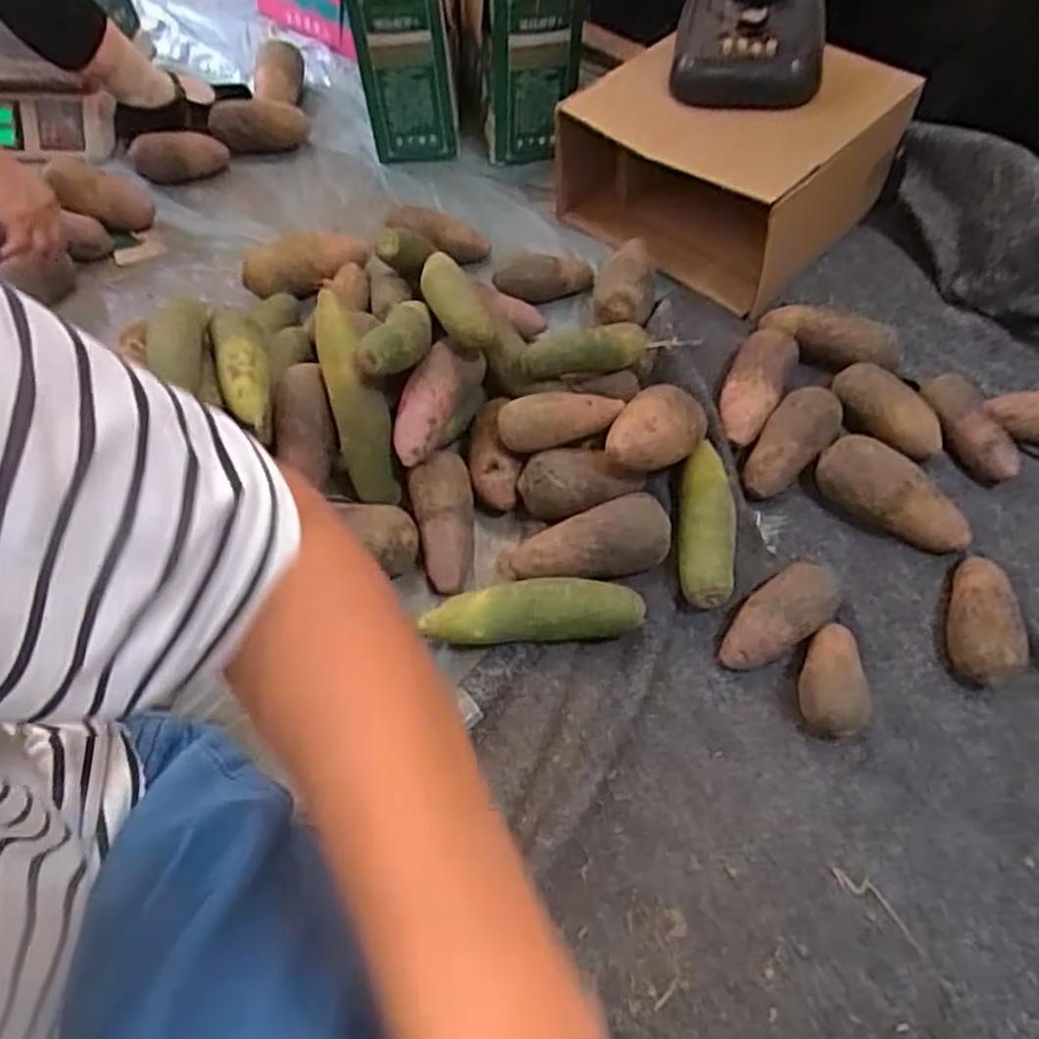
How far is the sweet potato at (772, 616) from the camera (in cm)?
71.6
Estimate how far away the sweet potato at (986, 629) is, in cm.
71.6
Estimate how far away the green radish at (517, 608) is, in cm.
71.3
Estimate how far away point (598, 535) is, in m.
0.717
